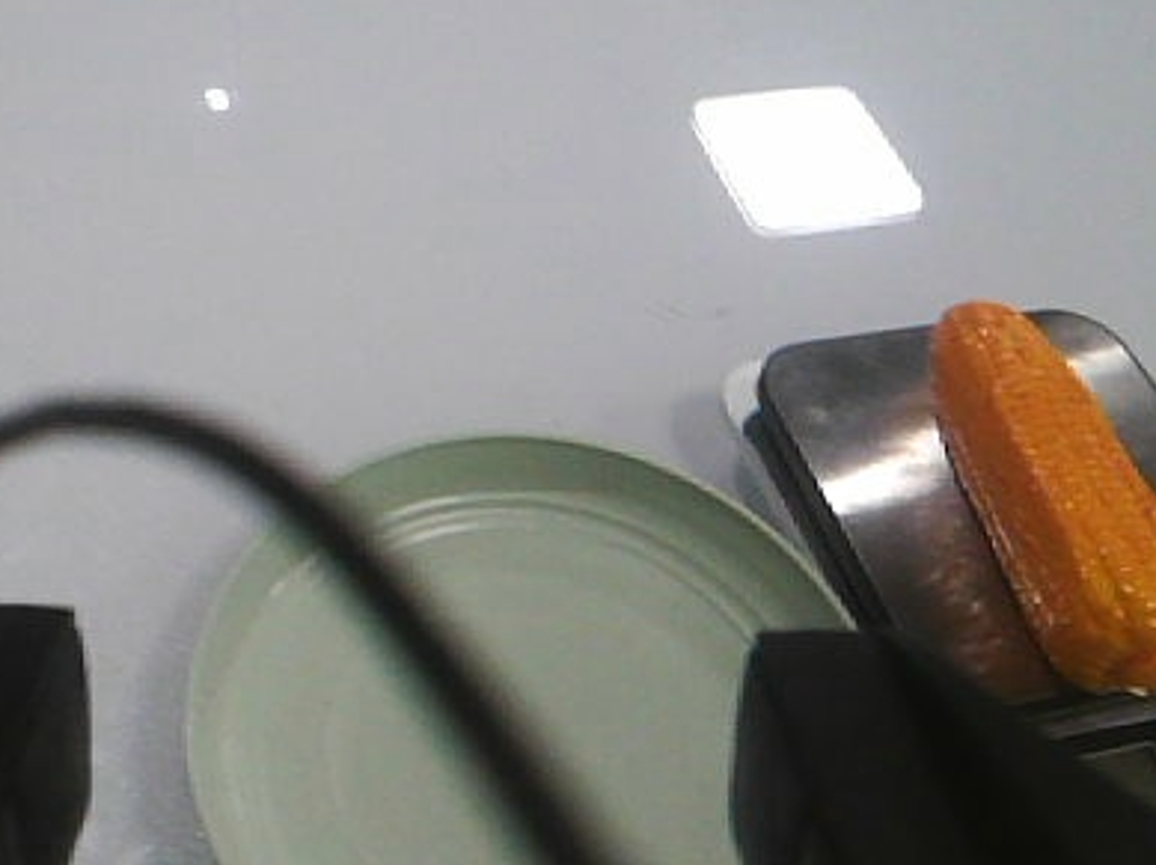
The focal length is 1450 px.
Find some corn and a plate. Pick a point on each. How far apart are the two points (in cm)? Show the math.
Corn: at (1095, 557), depth ≈ 39.6 cm
Plate: at (613, 590), depth ≈ 45.4 cm
Difference in the image plane ≈ 12.4 cm
Depth difference = 45.4 − 39.6 = 5.8 cm
Straight-line distance = √(difference in the image plane² + depth difference²) = √(12.4² + 5.8²) = 13.7 cm
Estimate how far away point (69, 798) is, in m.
0.104
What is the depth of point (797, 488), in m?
0.464
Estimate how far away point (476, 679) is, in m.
0.424
